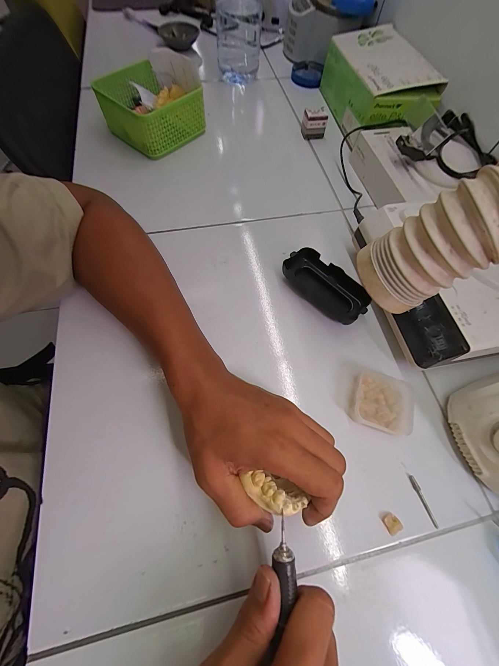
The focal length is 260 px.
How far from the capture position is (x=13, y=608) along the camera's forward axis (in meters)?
0.24

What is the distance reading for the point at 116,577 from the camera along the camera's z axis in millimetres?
211

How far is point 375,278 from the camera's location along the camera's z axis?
0.19 meters

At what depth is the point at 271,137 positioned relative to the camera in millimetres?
711

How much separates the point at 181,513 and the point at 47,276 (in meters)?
0.25

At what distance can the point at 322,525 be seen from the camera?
229 mm

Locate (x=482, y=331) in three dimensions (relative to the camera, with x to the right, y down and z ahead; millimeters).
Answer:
(220, -1, 245)

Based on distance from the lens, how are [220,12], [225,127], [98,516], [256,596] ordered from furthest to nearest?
[225,127] > [220,12] > [98,516] > [256,596]

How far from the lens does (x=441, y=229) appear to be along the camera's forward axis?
0.523 feet

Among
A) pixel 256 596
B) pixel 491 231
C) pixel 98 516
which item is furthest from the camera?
pixel 98 516

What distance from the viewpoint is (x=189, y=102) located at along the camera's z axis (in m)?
0.41

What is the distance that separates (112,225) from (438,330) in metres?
0.34

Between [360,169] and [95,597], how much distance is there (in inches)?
24.11

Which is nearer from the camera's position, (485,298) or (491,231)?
(491,231)

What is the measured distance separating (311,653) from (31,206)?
38.5 cm

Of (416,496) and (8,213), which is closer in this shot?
(8,213)

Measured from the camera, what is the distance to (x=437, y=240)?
161 millimetres

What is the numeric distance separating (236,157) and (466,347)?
706 mm

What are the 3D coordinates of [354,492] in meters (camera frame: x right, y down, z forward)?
(0.099, 0.150, 0.244)

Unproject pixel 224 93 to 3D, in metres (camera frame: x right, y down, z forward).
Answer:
(-0.056, -0.531, 0.573)

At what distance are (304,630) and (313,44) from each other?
900 mm

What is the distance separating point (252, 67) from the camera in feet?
1.79

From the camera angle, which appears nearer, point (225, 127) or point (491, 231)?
point (491, 231)
